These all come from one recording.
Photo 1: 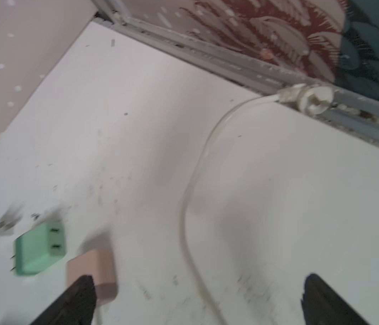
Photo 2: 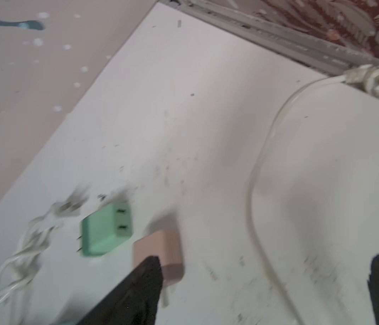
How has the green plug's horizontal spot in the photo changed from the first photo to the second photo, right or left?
right

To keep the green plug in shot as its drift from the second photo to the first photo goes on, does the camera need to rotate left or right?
left

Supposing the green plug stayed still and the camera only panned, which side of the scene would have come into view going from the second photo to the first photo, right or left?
right

